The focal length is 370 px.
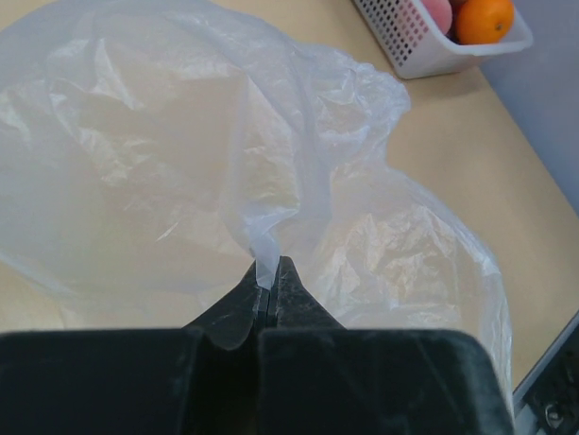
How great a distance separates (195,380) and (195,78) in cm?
25.6

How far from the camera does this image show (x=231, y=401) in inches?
2.23

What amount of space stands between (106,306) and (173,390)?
278 millimetres

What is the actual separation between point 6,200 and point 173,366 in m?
0.264

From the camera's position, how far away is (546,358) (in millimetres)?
478

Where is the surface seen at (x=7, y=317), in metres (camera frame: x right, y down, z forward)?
(-0.206, 0.073, 0.267)

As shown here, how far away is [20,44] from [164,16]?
94 mm

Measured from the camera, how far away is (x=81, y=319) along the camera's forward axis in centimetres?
27.4

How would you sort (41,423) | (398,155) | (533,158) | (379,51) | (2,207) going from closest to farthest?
1. (41,423)
2. (2,207)
3. (398,155)
4. (379,51)
5. (533,158)

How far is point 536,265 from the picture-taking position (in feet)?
1.805

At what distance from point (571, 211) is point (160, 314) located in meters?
0.716

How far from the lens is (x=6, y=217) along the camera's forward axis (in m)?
0.235

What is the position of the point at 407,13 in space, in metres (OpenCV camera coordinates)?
(0.163, -0.281, 0.508)

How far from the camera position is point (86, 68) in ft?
0.789

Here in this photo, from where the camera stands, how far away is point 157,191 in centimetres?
26.9

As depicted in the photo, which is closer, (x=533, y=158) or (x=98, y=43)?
(x=98, y=43)

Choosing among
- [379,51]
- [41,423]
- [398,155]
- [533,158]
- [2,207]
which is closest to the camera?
[41,423]

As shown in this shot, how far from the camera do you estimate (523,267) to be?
535mm

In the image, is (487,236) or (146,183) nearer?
(146,183)

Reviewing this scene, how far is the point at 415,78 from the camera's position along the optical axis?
0.605 m

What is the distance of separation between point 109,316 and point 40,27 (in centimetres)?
20.5

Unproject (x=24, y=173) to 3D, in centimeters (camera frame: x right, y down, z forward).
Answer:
(-17.1, -2.8, 23.6)

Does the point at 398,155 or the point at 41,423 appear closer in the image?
the point at 41,423
